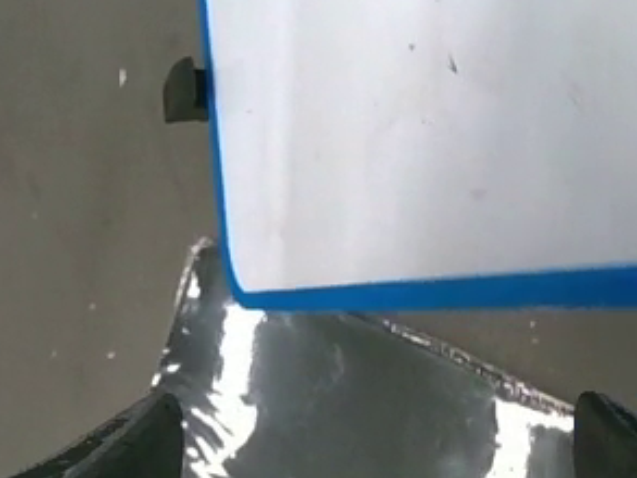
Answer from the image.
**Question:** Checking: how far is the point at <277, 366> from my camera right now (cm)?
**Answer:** 30.1 cm

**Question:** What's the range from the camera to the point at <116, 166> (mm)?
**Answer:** 338 mm

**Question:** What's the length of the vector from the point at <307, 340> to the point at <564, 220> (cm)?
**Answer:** 18.3 cm

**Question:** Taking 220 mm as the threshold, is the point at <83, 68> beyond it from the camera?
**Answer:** yes

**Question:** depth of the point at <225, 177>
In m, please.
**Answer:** 0.276 m

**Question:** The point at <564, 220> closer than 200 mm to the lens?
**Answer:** yes

